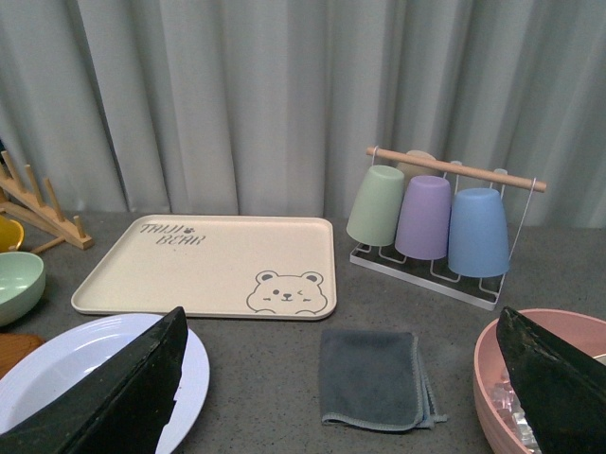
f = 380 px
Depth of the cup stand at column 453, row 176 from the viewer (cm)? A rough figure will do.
57cm.
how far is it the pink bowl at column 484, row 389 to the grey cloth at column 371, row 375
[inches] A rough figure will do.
5in.
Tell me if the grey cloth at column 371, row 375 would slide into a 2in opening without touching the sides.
No.
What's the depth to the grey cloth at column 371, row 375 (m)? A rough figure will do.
0.43m.
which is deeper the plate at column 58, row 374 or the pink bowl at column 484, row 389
The plate.
